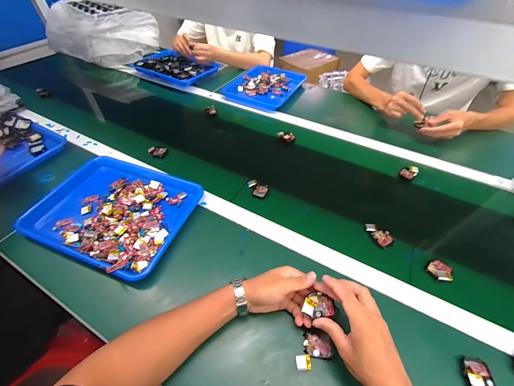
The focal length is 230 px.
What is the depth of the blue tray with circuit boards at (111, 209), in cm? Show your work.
Edges: (32, 206), (158, 261)
Real size ≈ 32.9 cm
Apparent size = √((158 − 32)² + (261 − 206)²) = 137 px
Distance from the camera = focal length × real size ÷ apparent size = 230 × 32.9 ÷ 137 = 55.2 cm
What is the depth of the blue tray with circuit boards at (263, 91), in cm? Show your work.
Edges: (220, 92), (306, 77)
Real size ≈ 36.4 cm
Apparent size = √((306 − 220)² + (92 − 77)²) = 87 px
Distance from the camera = focal length × real size ÷ apparent size = 230 × 36.4 ÷ 87 = 96.2 cm
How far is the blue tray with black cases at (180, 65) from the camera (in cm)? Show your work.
Edges: (130, 65), (220, 67)
Real size ≈ 37.7 cm
Apparent size = √((220 − 130)² + (67 − 65)²) = 90 px
Distance from the camera = focal length × real size ÷ apparent size = 230 × 37.7 ÷ 90 = 96.3 cm
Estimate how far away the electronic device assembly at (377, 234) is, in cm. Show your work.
Edges: (366, 223), (386, 247)
Real size ≈ 7.0 cm
Apparent size = √((386 − 366)² + (247 − 223)²) = 31 px
Distance from the camera = focal length × real size ÷ apparent size = 230 × 7.0 ÷ 31 = 51.9 cm
